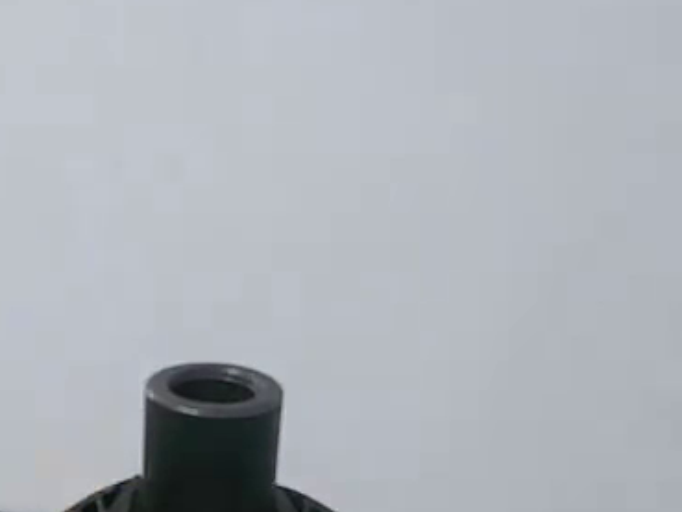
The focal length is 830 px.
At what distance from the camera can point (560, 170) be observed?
1.446 ft

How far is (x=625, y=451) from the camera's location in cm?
44.4

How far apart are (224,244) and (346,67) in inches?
4.53

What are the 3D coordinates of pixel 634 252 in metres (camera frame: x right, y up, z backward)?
(0.147, 0.001, -0.438)

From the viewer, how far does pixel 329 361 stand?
462mm

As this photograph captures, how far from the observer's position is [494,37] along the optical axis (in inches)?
17.34

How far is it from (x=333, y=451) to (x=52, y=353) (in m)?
0.178

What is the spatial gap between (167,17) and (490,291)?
228 mm

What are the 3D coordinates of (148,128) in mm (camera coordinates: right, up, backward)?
(-108, 71, -466)

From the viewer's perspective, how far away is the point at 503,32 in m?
0.440

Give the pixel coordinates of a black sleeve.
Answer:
(209,488)

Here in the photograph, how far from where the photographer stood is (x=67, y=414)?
486 mm

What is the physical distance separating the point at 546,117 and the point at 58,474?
1.135ft

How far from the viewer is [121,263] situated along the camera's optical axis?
47.5 centimetres

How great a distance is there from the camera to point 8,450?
1.618 ft
